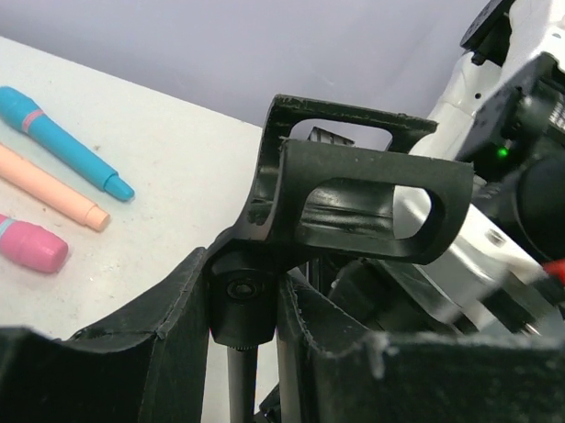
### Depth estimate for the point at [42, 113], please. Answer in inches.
Roughly 20.6 inches.

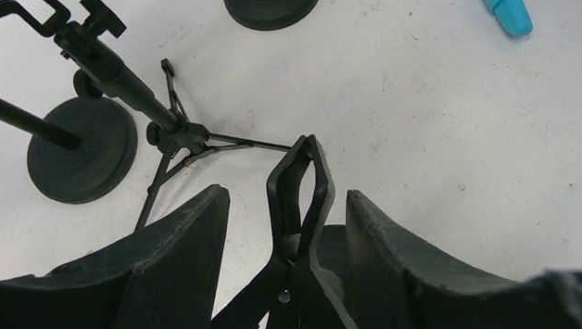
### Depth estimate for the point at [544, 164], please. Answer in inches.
Roughly 13.2 inches.

